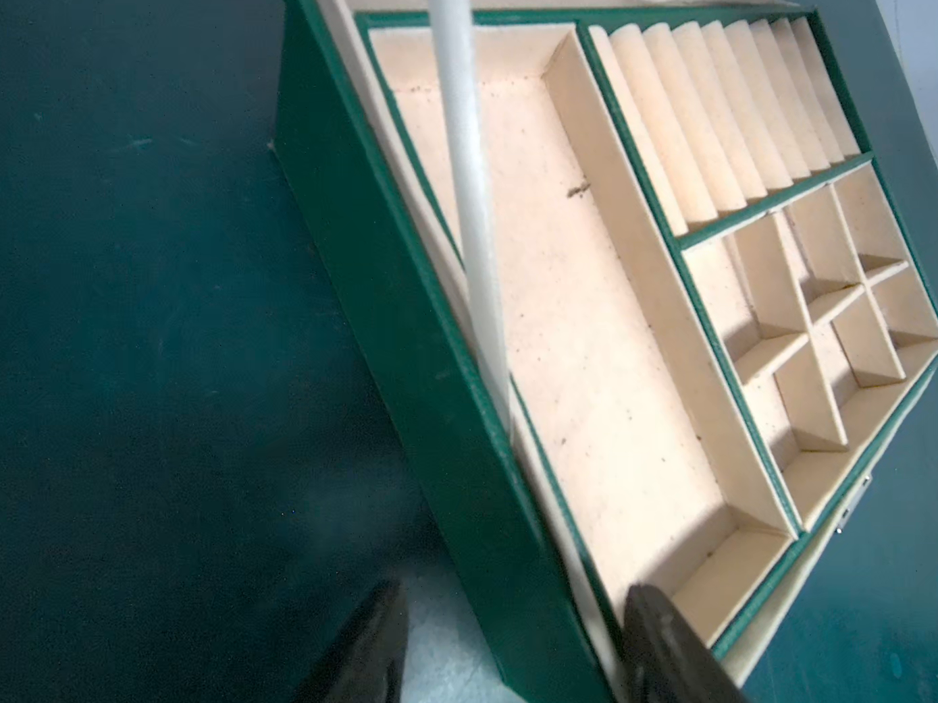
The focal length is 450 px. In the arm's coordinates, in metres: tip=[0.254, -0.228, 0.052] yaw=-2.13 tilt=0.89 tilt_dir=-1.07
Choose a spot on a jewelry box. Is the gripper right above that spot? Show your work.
Jewelry box: at (397, 310)
Spot straight below the gripper: (519, 608)
Offset right in the picture ≈ -0.029 m
Offset up in the picture ≈ 0.058 m
Picture right, in the arm's axes = (cos(yaw), sin(yaw)) = (cos(-2.13), sin(-2.13)) = (-0.531, -0.848)
Picture up, in the arm's axes = (-sin(yaw), cos(yaw)) = (0.848, -0.531)
Move = offset right × picture right + offset up × picture up = -0.029 × (-0.531, -0.848) + 0.058 × (0.848, -0.531) = (0.065, -0.006) m
New position = tip + move = (0.254, -0.228) + (0.065, -0.006) = (0.319, -0.234) m
Distance to move = √(0.065² + (-0.006)²) = 0.065 m
Lined up (within 0.02 m)? 0.065 ≥ 0.02, so no
